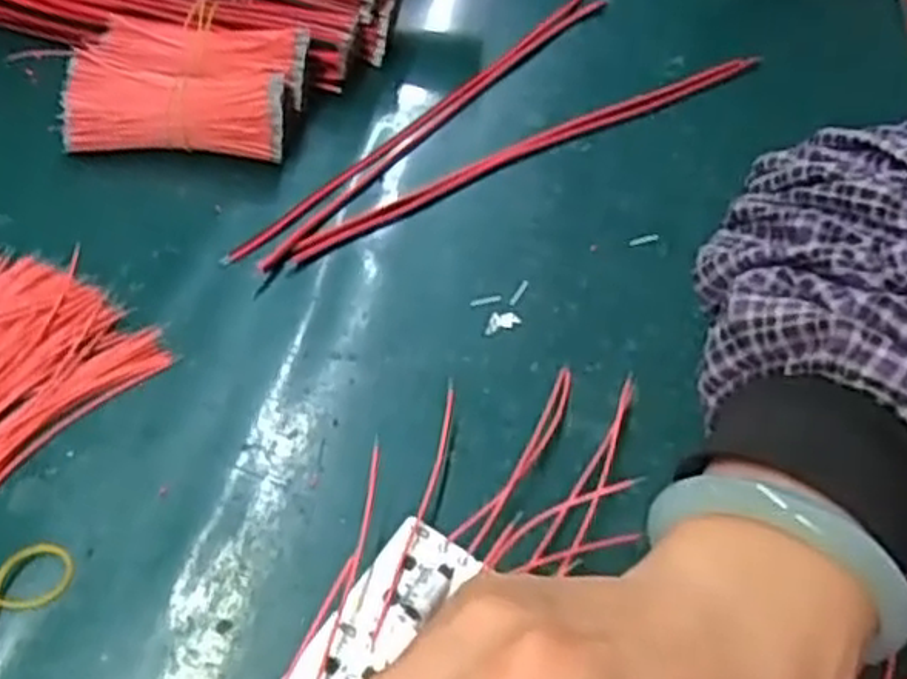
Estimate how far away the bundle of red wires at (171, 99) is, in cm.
45.8
